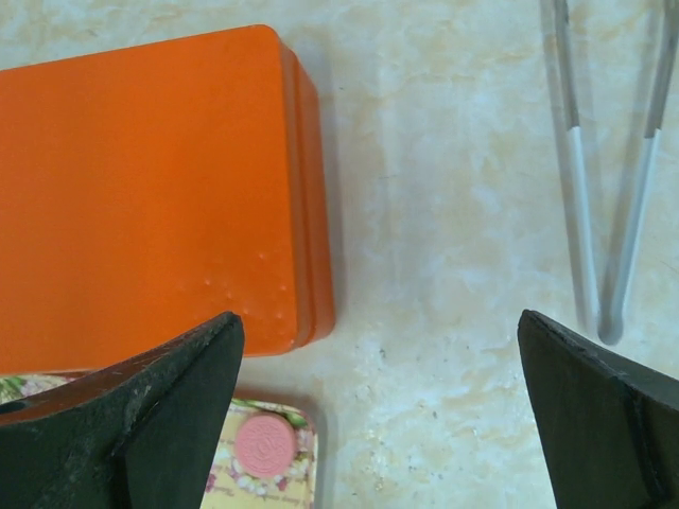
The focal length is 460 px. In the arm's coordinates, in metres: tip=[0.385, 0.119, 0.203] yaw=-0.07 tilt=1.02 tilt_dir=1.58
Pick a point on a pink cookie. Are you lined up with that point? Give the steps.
Pink cookie: at (265, 435)
Spot straight below the gripper: (415, 322)
Offset right in the picture ~ -0.108 m
Offset up in the picture ~ -0.081 m
Picture right, in the arm's axes = (cos(yaw), sin(yaw)) = (cos(-0.07), sin(-0.07)) = (0.998, -0.070)
Picture up, in the arm's axes = (-sin(yaw), cos(yaw)) = (0.070, 0.998)
Move = offset right * picture right + offset up * picture up = -0.108 * (0.998, -0.070) + (-0.081) * (0.070, 0.998) = (-0.113, -0.073) m
Target = tip + move = (0.385, 0.119) + (-0.113, -0.073) = (0.272, 0.046) m
Length of the move = sqrt((-0.113)**2 + (-0.073)**2) = 0.135 m
Lined up (within 0.02 m)? 0.135 >= 0.02, so no
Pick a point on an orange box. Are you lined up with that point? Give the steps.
Orange box: at (135, 211)
Spot straight below the gripper: (415, 322)
Offset right in the picture ~ -0.168 m
Offset up in the picture ~ 0.066 m
Picture right, in the arm's axes = (cos(yaw), sin(yaw)) = (cos(-0.07), sin(-0.07)) = (0.998, -0.070)
Picture up, in the arm's axes = (-sin(yaw), cos(yaw)) = (0.070, 0.998)
Move = offset right * picture right + offset up * picture up = -0.168 * (0.998, -0.070) + 0.066 * (0.070, 0.998) = (-0.163, 0.078) m
Target = tip + move = (0.385, 0.119) + (-0.163, 0.078) = (0.222, 0.197) m
Length of the move = sqrt((-0.163)**2 + 0.078**2) = 0.181 m
Lined up (within 0.02 m)? 0.181 >= 0.02, so no
